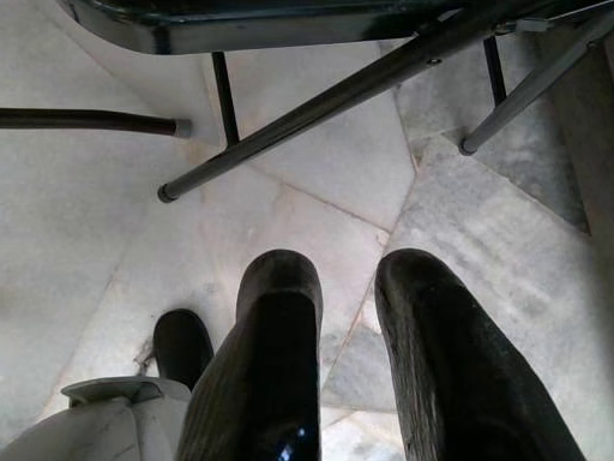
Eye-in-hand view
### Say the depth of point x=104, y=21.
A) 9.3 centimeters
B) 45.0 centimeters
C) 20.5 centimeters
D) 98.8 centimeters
C) 20.5 centimeters

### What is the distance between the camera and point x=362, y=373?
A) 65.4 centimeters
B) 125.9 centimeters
A) 65.4 centimeters

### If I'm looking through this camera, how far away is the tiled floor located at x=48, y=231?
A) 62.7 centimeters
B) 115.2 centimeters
A) 62.7 centimeters

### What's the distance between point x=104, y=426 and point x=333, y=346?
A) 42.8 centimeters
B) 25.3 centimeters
A) 42.8 centimeters

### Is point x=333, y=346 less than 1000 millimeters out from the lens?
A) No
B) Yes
B) Yes

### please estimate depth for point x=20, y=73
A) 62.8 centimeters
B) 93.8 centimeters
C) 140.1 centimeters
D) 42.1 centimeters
A) 62.8 centimeters

